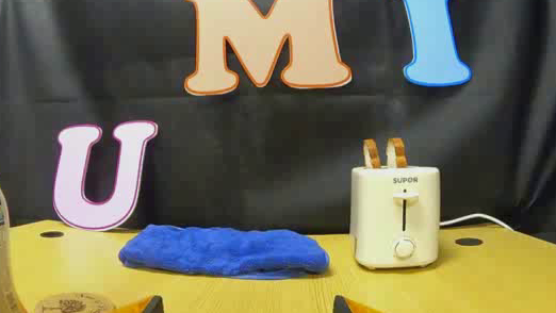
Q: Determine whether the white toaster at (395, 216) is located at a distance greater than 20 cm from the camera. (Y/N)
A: Y
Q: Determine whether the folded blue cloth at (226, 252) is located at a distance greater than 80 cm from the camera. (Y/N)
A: N
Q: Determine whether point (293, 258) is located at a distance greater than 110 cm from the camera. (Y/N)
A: N
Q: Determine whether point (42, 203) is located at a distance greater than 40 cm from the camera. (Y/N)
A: Y
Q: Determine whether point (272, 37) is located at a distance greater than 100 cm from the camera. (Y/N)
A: N
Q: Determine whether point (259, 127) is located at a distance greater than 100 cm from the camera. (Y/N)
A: N
